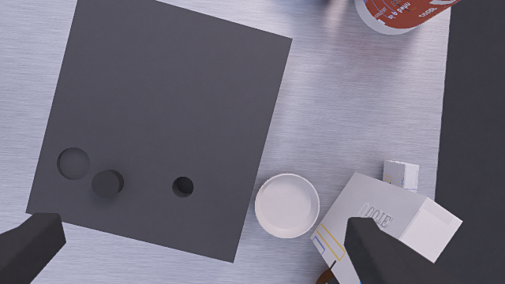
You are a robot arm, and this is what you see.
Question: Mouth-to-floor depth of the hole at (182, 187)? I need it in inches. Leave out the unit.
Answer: 0.6

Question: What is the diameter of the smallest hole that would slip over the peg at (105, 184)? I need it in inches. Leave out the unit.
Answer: 0.8

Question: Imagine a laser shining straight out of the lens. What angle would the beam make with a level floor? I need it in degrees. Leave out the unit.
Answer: 87

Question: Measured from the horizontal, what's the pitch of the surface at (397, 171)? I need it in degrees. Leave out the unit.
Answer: 90

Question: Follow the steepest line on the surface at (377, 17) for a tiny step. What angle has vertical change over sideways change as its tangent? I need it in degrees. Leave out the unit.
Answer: 89

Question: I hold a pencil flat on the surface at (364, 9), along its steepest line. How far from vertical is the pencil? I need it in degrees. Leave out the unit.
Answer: 1

